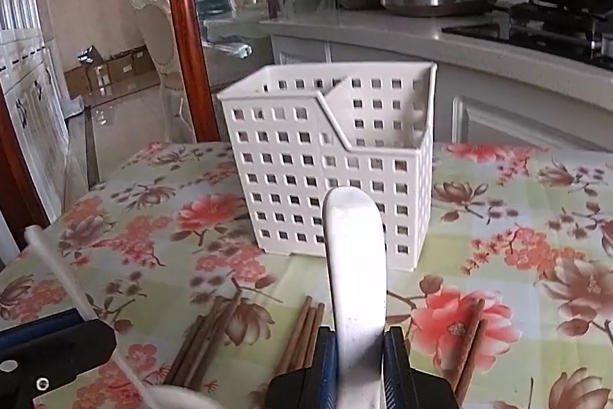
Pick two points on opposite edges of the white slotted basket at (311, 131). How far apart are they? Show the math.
Actual size ≈ 16.2 cm
Opposite edges: (320, 255), (328, 63)
Apparent size = √((328 - 320)² + (255 - 63)²) = 192 px
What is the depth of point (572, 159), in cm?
48.8
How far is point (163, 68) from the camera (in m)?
2.313
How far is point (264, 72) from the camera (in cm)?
34.2
